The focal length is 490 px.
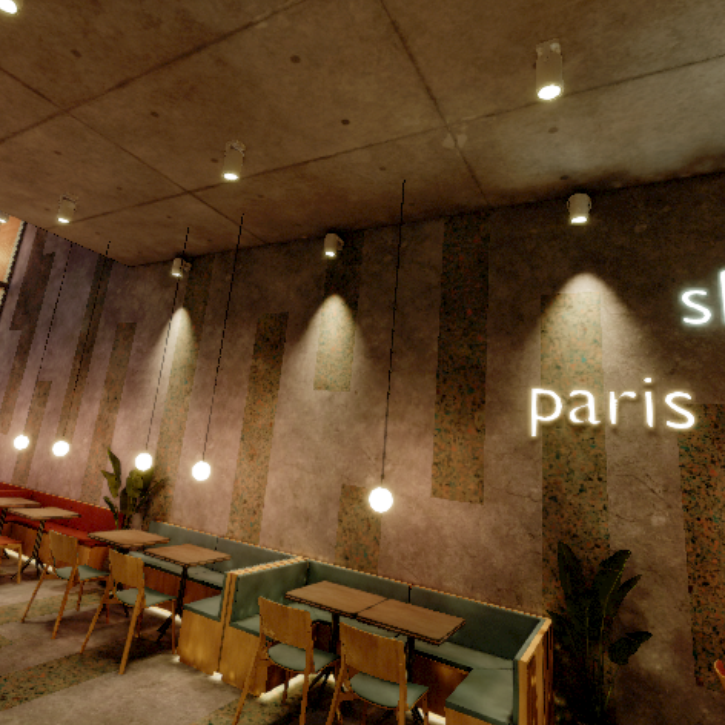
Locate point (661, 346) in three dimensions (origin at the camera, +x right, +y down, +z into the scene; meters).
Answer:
(2.50, -0.16, 4.38)

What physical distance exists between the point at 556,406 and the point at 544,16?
121 inches

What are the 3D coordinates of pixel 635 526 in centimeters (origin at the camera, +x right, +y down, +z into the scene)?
(214, 127, 423)

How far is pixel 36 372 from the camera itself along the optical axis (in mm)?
8628

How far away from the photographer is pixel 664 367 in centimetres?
434

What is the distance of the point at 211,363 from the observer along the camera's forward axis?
6.68m

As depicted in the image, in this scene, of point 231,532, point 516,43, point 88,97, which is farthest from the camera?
point 231,532

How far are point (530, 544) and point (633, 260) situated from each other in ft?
8.80

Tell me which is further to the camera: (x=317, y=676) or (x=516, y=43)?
(x=317, y=676)

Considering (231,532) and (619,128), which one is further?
(231,532)

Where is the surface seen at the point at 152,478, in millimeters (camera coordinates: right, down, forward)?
(-2922, 1579, 6732)

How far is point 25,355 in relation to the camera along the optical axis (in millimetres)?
8925

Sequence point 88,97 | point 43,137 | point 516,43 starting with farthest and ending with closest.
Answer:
point 43,137
point 88,97
point 516,43

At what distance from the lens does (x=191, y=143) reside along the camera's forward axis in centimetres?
440

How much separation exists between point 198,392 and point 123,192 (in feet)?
9.05

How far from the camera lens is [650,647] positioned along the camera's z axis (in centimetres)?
406

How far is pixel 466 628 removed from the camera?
4541 millimetres

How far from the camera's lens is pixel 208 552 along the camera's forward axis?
5238 millimetres

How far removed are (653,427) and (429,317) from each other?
2220 millimetres

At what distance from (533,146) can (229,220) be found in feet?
11.8

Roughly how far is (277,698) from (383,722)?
839mm

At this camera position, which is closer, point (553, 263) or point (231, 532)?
point (553, 263)

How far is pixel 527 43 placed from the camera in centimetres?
313
